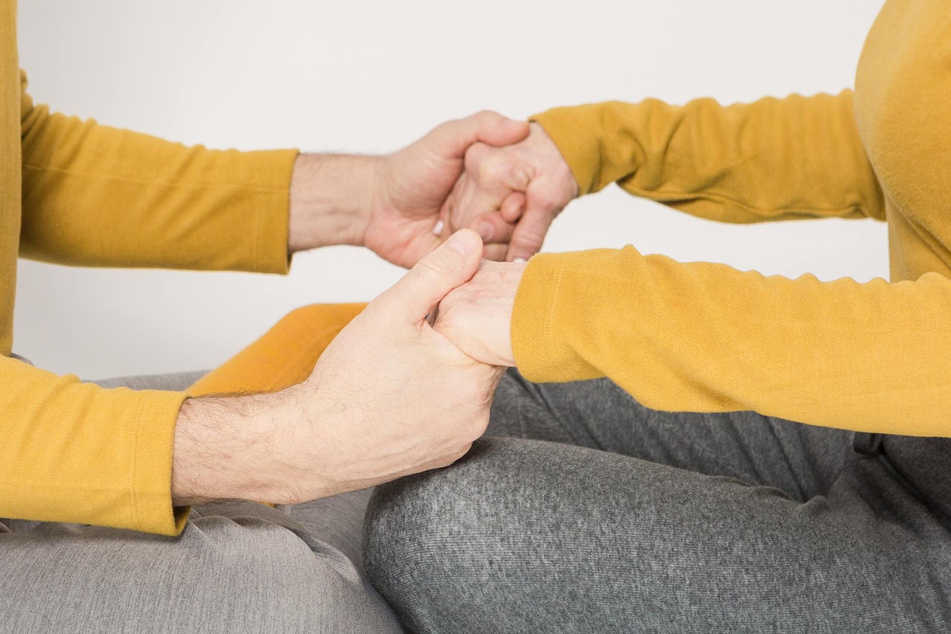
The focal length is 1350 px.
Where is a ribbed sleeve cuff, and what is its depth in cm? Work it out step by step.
Position in the image: (155, 465)
Edge pixels: (155, 391), (155, 532)
Apparent size = 532 - 391 = 141 px
Actual size ≈ 9.5 cm
Distance from the camera = focal length · actual size / apparent size = 1350 · 9.5 / 141 = 91.0 cm
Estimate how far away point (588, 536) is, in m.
0.924
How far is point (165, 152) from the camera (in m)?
1.363
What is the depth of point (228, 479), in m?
0.939
